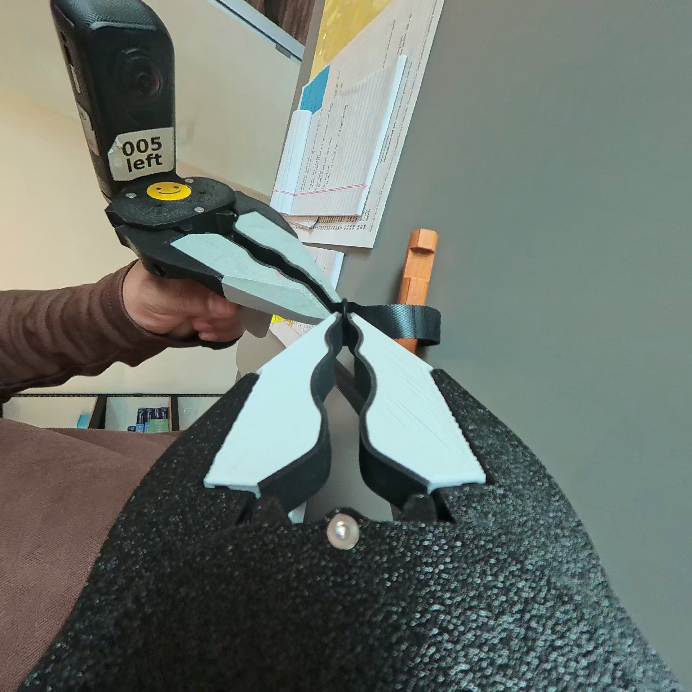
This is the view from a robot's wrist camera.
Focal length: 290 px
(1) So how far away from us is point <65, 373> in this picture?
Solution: approx. 28.8 centimeters
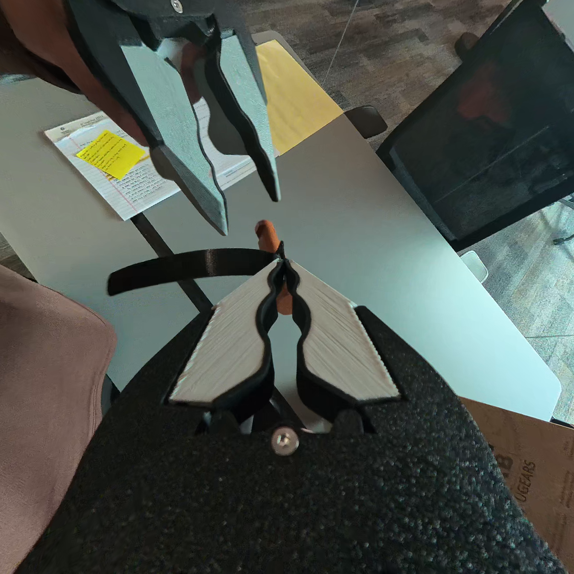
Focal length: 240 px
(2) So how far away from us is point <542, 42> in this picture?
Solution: approx. 54.9 centimeters
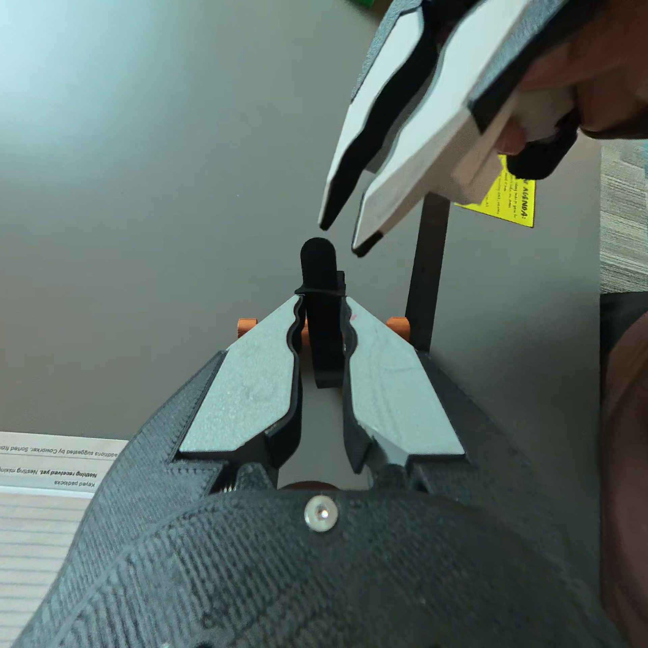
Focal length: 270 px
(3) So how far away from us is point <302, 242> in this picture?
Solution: approx. 21.4 centimeters
